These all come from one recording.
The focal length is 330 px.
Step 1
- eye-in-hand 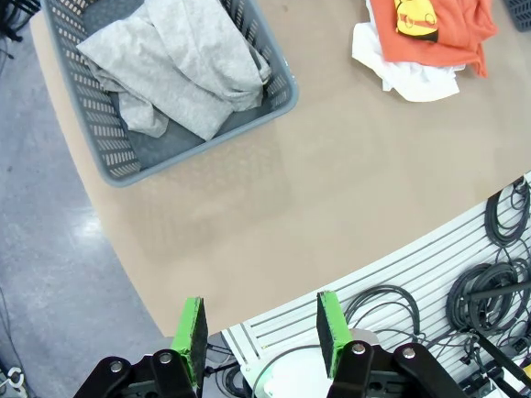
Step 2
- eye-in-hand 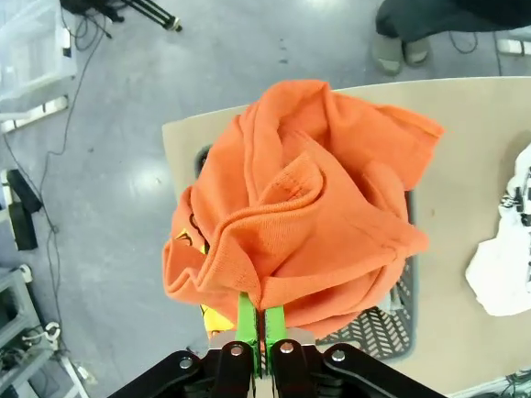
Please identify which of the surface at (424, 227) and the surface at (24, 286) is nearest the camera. the surface at (424, 227)
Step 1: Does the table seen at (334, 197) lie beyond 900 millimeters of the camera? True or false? false
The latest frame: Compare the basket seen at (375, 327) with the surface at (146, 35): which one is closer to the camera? the basket seen at (375, 327)
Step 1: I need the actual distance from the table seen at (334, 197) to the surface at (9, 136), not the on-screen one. roughly 1506 millimeters
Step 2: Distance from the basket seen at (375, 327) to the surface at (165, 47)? roughly 1317 millimeters
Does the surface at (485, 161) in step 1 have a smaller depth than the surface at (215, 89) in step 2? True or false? true
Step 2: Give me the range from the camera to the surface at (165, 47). roughly 1270 millimeters
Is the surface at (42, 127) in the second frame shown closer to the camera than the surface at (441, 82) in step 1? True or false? false
